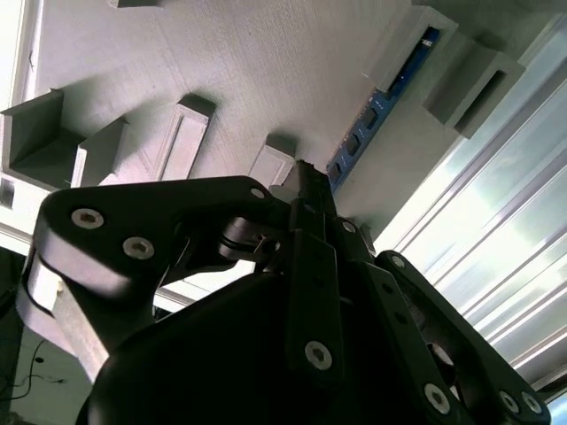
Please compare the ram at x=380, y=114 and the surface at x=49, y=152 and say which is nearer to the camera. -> The ram at x=380, y=114
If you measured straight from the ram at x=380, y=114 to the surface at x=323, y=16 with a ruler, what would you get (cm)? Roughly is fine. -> 5 centimetres
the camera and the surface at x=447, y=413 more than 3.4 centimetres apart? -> Yep
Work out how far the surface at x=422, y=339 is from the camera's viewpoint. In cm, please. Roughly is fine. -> 8 centimetres
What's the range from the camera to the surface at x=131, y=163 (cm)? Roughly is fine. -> 20 centimetres
